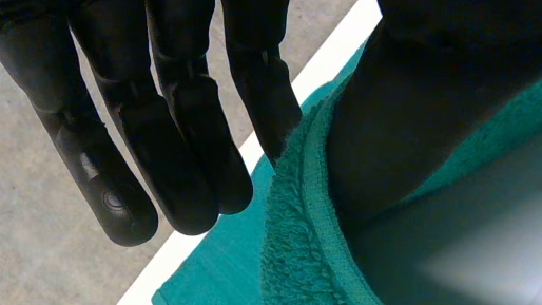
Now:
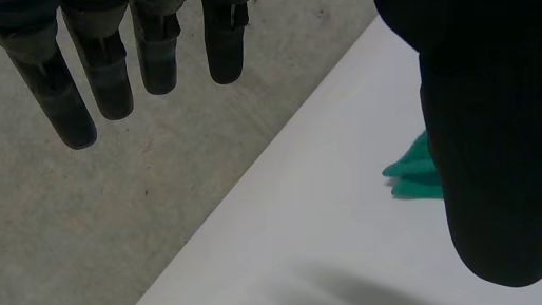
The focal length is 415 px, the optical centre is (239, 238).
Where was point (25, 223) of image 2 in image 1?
[30, 187]
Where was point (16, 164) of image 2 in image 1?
[17, 126]
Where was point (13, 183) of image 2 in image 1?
[15, 146]
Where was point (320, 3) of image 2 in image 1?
out of view
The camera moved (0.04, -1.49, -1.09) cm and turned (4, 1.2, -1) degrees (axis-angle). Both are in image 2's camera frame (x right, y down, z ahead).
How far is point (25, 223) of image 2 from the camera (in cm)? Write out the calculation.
In image 1: (30, 187)
Lens distortion: small
Corrected for the turn = (30, 187) rotated by (-4, -1.2, 1) degrees = (21, 212)
Disparity in y = 212 − 223 = -11 px
Pixels from centre = 212 − 238 = -26 px
Depth = (focal length × move down − pixels from centre × move ahead) ÷ disparity = (415 × (-1.49) − (-26) × (-1.09)) ÷ (-11) = (-618.35 − 28.34) ÷ (-11) = -646.69 ÷ (-11) = 58.8 cm
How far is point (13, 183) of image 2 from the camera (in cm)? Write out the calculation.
In image 1: (15, 146)
Lens distortion: small
Corrected for the turn = (15, 146) rotated by (-4, -1.2, 1) degrees = (8, 171)
Disparity in y = 171 − 183 = -12 px
Pixels from centre = 171 − 238 = -67 px
Depth = (focal length × move down − pixels from centre × move ahead) ÷ disparity = (415 × (-1.49) − (-67) × (-1.09)) ÷ (-12) = (-618.35 − 73.03) ÷ (-12) = -691.38 ÷ (-12) = 57.6 cm
